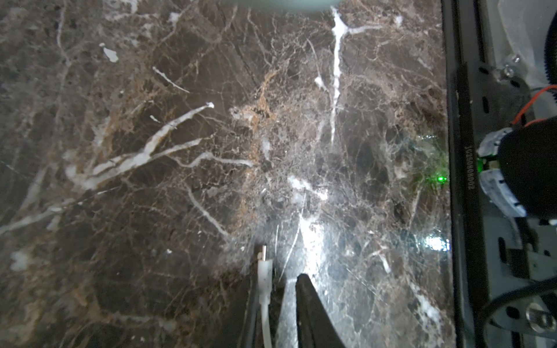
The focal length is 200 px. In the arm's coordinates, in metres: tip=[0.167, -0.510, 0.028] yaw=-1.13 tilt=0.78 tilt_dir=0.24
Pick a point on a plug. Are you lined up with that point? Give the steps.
Plug: pixel (265, 268)
Where the gripper would land if lowered vertically: (272, 278)
Offset right in the picture: about -0.004 m
Offset up in the picture: about 0.005 m
Picture right, in the arm's axes = (cos(yaw), sin(yaw)) = (cos(-1.13), sin(-1.13)) = (0.427, -0.904)
Picture up, in the arm's axes = (-sin(yaw), cos(yaw)) = (0.904, 0.427)
Move = offset right * picture right + offset up * picture up = -0.004 * (0.427, -0.904) + 0.005 * (0.904, 0.427) = (0.003, 0.006) m
Goal = tip + move = (0.167, -0.510) + (0.003, 0.006) = (0.170, -0.504) m
Length of the move = sqrt(0.003^2 + 0.006^2) = 0.007 m
Lined up (within 0.02 m)? 0.007 < 0.02, so yes
